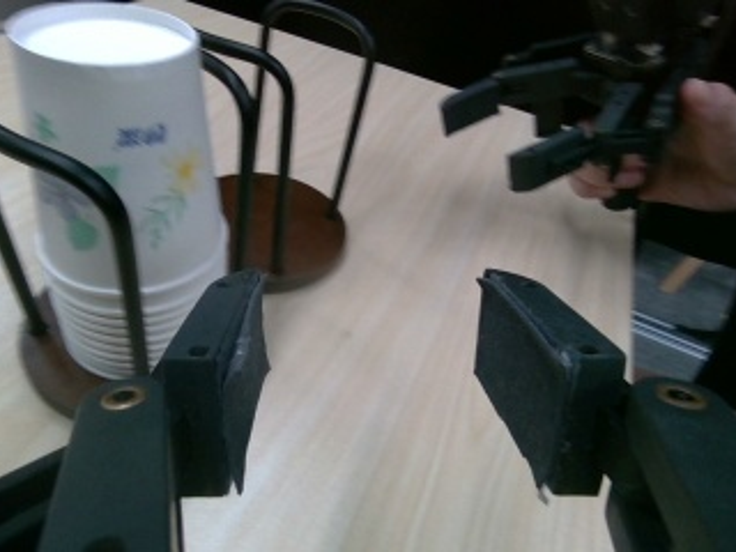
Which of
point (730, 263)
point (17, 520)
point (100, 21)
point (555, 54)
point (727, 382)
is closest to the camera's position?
point (17, 520)

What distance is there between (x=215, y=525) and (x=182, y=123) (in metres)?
0.147

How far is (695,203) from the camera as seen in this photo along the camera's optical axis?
0.339 metres

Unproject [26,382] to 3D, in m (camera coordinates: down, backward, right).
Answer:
(0.047, -0.207, -0.151)

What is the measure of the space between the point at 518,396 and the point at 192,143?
5.14 inches

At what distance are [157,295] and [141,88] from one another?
7.5 centimetres

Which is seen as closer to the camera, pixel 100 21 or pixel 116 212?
pixel 116 212

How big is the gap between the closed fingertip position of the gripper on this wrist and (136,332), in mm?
95

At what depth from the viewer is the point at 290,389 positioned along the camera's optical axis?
0.236 metres

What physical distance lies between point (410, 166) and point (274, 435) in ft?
0.869

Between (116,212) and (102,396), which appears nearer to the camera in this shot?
(102,396)

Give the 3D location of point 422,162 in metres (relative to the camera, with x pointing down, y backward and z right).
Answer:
(-0.096, -0.425, 0.044)

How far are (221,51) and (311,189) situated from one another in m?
0.149

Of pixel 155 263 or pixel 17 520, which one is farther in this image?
pixel 155 263

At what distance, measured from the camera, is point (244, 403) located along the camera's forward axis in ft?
0.264

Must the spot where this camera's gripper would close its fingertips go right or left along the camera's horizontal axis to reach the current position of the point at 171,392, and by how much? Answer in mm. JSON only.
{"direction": "left", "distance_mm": 28}

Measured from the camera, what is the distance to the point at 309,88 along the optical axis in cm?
49.0

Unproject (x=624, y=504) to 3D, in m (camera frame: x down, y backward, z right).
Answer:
(0.031, -0.070, 0.035)

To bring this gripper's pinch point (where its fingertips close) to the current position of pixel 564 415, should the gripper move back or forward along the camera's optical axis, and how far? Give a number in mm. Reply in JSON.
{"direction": "back", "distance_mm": 40}

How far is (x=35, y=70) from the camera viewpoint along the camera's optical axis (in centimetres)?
12.8

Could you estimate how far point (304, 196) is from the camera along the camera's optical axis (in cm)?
33.5

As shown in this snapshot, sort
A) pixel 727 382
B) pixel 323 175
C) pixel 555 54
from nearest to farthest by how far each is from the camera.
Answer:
1. pixel 555 54
2. pixel 323 175
3. pixel 727 382

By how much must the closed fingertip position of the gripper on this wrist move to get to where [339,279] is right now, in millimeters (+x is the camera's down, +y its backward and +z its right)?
(-5, -185, -17)

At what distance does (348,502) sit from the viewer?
0.666ft

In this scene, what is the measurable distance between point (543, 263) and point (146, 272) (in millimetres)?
270

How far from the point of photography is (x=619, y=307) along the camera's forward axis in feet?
1.100

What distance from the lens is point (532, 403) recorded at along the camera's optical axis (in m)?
0.082
